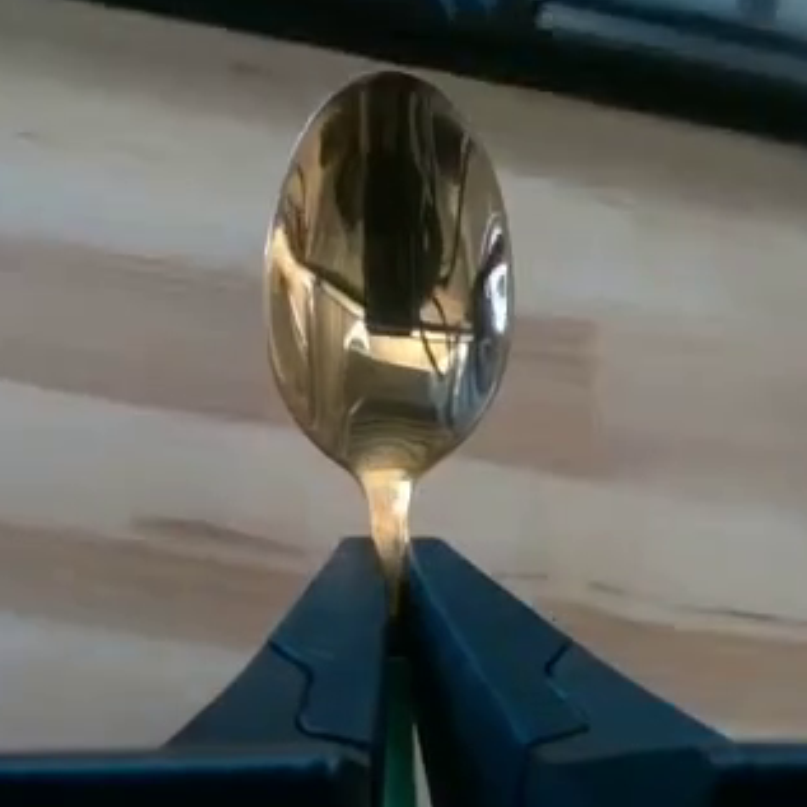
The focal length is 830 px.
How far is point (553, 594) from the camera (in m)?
0.162
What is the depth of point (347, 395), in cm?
10.8
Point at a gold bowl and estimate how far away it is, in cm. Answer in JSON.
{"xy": [383, 260], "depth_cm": 10.9}
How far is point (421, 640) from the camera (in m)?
0.086
